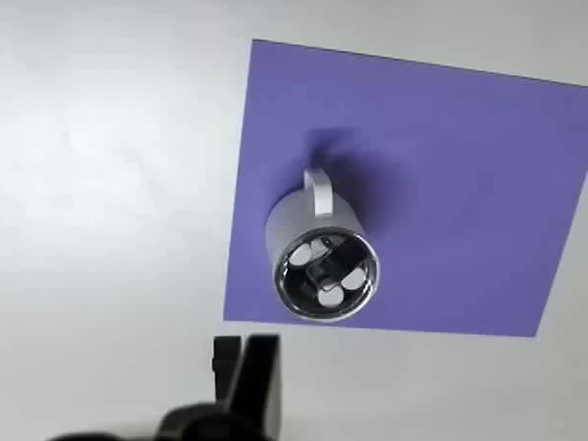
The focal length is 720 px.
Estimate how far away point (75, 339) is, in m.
0.664
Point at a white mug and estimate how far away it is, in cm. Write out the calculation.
Pixel: (323, 259)
Edges: (288, 195), (348, 316)
Size in pixels = sqrt((348 - 288)**2 + (316 - 195)**2) = 135 px
Actual size ~ 11.6 cm
Distance = focal length * actual size / size in pixels = 720 * 11.6 / 135 = 61.9 cm
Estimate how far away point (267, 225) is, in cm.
63.0
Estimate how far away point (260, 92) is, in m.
0.592
